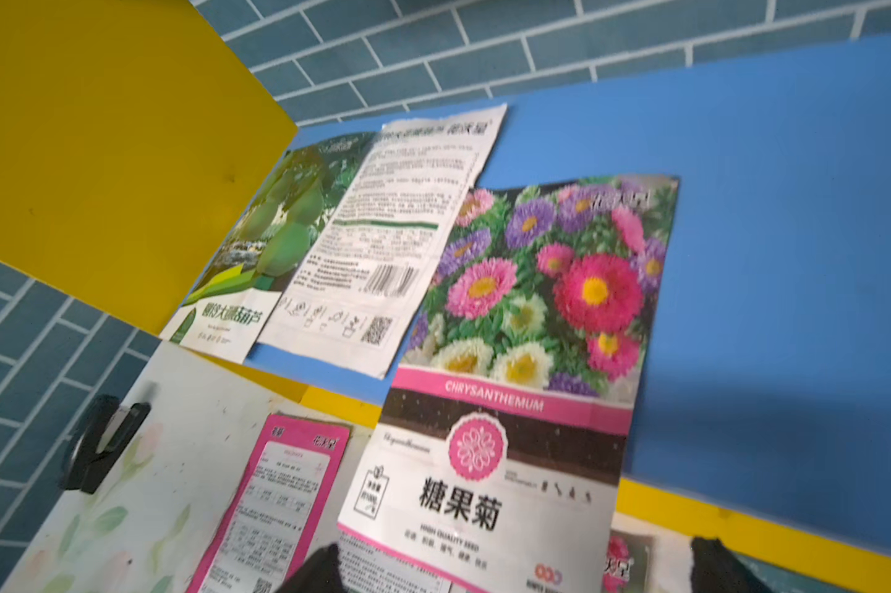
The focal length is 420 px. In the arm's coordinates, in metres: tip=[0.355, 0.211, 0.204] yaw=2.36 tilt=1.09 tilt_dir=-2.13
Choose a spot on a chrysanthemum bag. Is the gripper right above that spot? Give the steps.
Chrysanthemum bag: at (522, 356)
Going straight down, the gripper lands at: (566, 577)
Offset right in the image ≈ -0.013 m
Offset up in the image ≈ 0.076 m
Image right, in the arm's axes = (cos(yaw), sin(yaw)) = (cos(2.36), sin(2.36)) = (-0.710, 0.704)
Image up, in the arm's axes = (-sin(yaw), cos(yaw)) = (-0.704, -0.710)
Move = offset right × image right + offset up × image up = -0.013 × (-0.710, 0.704) + 0.076 × (-0.704, -0.710) = (-0.044, -0.063) m
Goal = tip + move = (0.355, 0.211) + (-0.044, -0.063) = (0.311, 0.148) m
Length of the move = √((-0.044)² + (-0.063)²) = 0.077 m
Lined up (within 0.02 m)? 0.077 ≥ 0.02, so no
